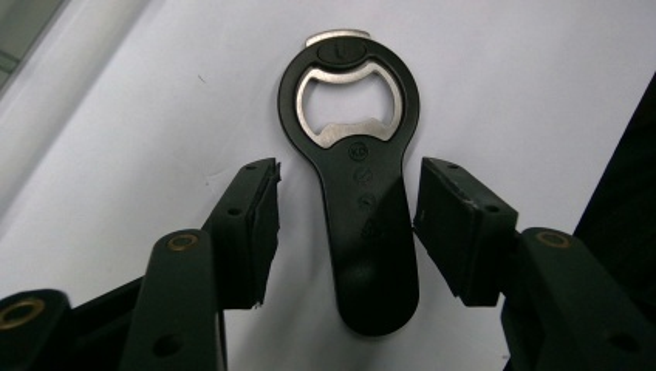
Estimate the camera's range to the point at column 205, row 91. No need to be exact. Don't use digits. eleven centimetres
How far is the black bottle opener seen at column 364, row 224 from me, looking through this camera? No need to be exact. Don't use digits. ten centimetres
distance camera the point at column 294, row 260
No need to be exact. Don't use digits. eleven centimetres
